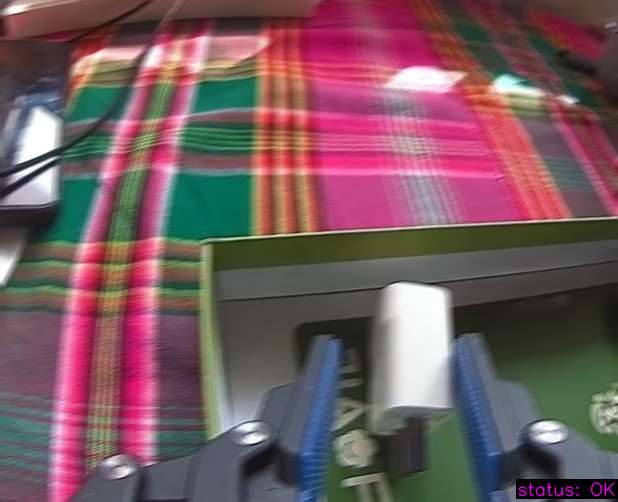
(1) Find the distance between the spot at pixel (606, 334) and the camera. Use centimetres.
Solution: Approximately 16.1 centimeters.
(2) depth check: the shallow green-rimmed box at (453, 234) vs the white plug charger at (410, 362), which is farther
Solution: The shallow green-rimmed box, I'd say.
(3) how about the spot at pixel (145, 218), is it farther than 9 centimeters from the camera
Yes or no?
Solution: yes
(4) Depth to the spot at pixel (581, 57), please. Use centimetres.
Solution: Close to 32.0 centimeters.
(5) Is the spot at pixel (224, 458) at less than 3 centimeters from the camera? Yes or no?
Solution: no
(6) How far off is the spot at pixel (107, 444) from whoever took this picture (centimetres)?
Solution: Around 12.7 centimeters.
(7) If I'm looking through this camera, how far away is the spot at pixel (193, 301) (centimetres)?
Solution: It's about 16.0 centimeters away.
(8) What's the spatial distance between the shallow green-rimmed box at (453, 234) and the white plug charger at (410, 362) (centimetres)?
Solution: approx 5.4 centimeters
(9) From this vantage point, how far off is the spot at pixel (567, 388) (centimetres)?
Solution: Somewhere near 14.6 centimeters.
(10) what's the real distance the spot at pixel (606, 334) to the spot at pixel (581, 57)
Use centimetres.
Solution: Best guess: 29.0 centimeters.
